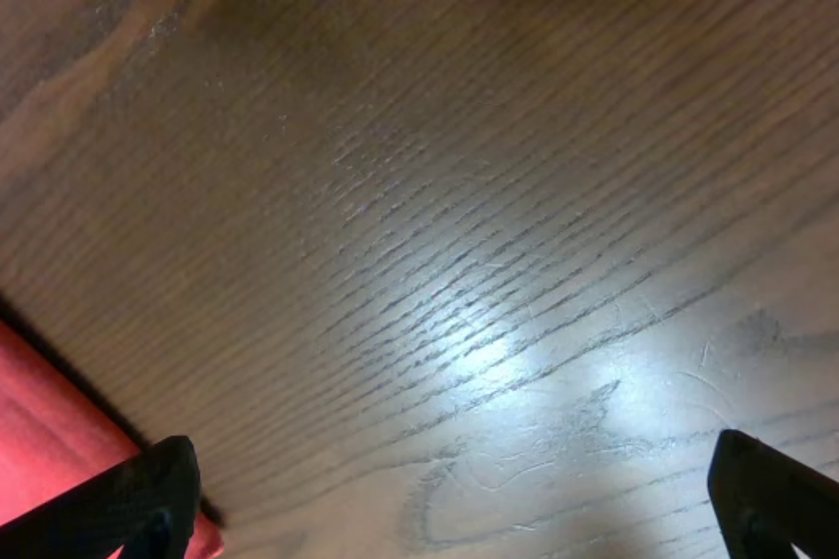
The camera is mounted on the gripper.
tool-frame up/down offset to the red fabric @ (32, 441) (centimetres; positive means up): -8.0
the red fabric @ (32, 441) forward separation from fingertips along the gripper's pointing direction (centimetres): 9.9
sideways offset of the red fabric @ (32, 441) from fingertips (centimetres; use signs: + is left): 17.8
